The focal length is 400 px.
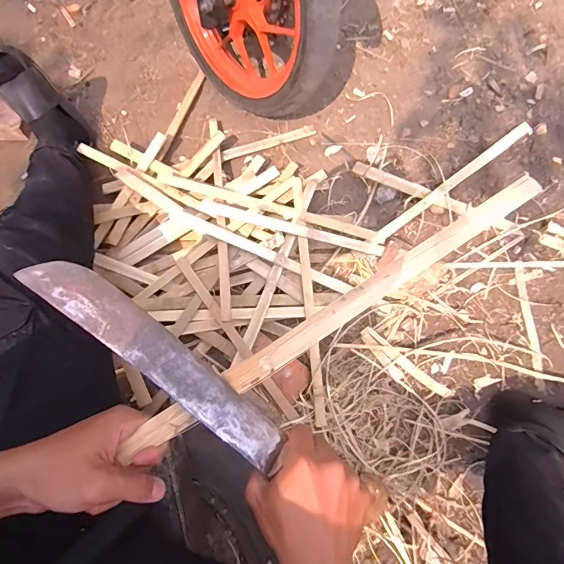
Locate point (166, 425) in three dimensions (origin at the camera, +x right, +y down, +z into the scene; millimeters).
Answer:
(-103, 127, 351)

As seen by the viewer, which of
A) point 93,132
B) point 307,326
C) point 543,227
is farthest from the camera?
point 93,132

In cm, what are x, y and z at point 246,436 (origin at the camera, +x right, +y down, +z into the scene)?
(-3.2, 13.7, 35.2)

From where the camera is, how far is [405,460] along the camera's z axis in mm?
768

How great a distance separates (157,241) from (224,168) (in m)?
0.240

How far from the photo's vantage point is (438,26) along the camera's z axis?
1.054 meters

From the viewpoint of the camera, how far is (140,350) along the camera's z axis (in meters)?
0.326

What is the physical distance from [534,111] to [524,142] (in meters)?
0.094

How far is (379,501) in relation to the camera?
392 millimetres

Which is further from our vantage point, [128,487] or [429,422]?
[429,422]

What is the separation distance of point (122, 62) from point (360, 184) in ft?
2.363

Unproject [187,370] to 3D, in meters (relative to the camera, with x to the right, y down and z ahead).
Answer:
(-0.081, 0.076, 0.341)

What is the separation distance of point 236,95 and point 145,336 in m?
0.798

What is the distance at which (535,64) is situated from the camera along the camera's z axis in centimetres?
101.8

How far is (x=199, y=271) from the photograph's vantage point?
869 mm

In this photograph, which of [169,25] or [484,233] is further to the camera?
[169,25]

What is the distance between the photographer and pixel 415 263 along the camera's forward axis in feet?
1.305

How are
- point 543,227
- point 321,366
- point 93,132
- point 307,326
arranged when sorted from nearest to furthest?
point 307,326
point 321,366
point 543,227
point 93,132

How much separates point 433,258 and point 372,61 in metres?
0.851

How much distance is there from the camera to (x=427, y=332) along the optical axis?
2.796 ft

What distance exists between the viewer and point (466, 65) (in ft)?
3.342

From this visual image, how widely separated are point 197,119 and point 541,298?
91.0cm

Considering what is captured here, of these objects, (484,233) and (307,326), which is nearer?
(307,326)
